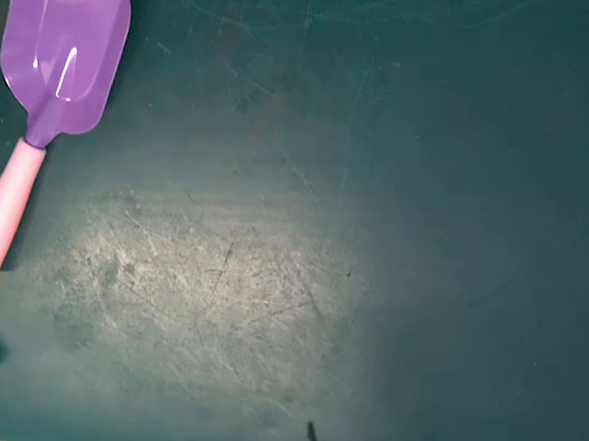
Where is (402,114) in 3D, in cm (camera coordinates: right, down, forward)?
(5.3, -5.3, 27.3)

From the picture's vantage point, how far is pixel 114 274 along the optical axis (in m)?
0.296

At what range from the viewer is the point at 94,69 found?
9.81 inches

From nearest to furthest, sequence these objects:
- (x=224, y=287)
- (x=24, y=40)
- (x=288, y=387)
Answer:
(x=24, y=40)
(x=224, y=287)
(x=288, y=387)

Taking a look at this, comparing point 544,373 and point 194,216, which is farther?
point 544,373

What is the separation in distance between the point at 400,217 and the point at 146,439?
0.726 ft

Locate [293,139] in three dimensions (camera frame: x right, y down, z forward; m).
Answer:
(-0.003, -0.042, 0.275)

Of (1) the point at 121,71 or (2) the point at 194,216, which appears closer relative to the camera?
(1) the point at 121,71

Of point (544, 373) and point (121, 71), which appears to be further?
point (544, 373)

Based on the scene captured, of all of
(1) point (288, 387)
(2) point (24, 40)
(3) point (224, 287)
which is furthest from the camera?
(1) point (288, 387)

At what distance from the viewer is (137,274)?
0.970ft

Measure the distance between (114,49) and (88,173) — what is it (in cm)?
7.5

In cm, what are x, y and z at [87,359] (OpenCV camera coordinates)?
(-14.3, 9.0, 31.2)

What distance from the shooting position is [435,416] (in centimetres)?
32.4

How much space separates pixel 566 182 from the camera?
286 millimetres

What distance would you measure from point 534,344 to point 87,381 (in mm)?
277

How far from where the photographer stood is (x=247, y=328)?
30.7cm

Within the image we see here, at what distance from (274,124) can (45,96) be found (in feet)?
0.442

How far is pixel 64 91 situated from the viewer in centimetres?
25.7

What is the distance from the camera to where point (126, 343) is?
309mm

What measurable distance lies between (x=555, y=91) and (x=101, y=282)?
26.9 cm

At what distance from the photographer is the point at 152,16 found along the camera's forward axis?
254 millimetres

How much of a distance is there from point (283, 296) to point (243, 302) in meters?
0.025
